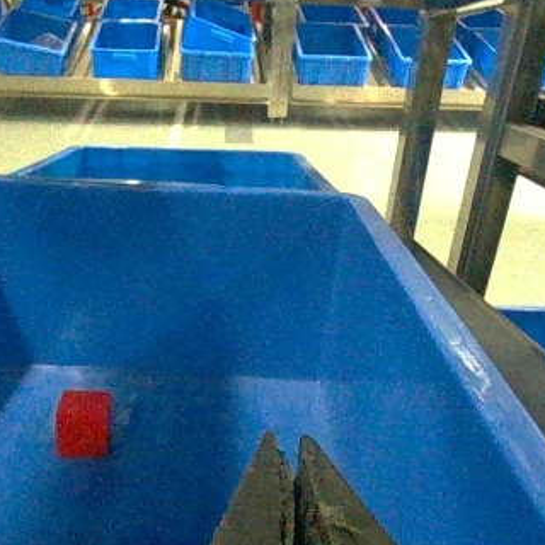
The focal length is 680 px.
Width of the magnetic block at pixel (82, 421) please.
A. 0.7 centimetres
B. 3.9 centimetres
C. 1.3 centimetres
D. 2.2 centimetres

B.

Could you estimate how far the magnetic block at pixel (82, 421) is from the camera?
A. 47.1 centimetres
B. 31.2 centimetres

A.

